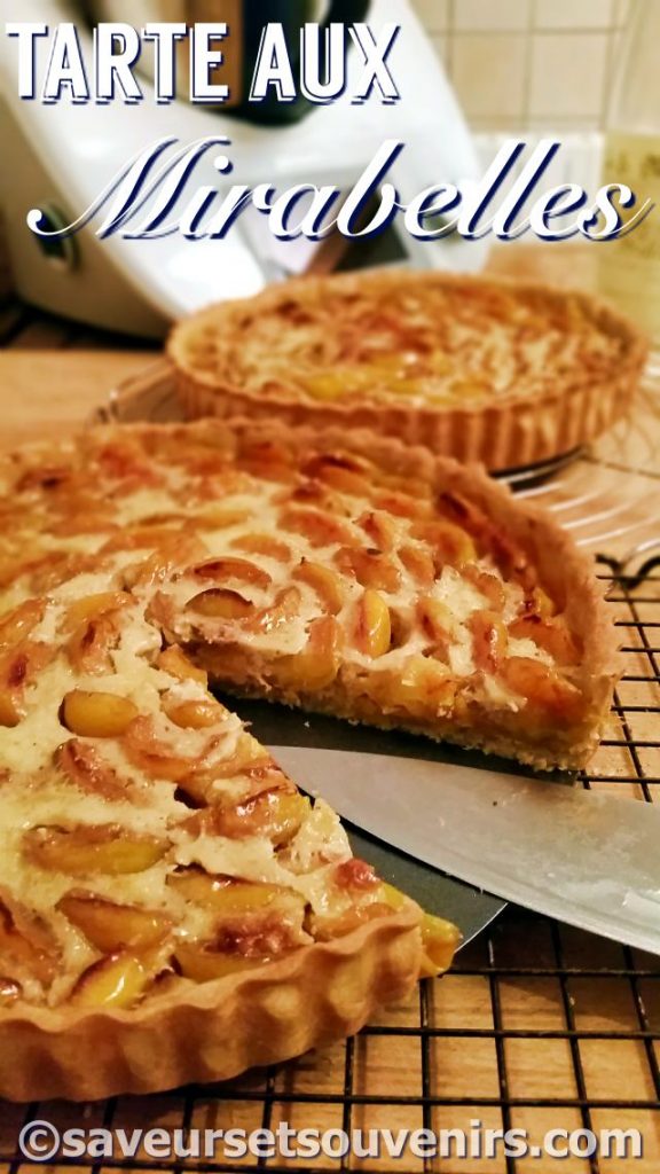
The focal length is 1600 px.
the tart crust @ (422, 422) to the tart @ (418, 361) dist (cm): 7.3
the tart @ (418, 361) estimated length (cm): 26.7
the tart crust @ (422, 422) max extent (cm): 25.3
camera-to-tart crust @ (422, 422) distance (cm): 84.2
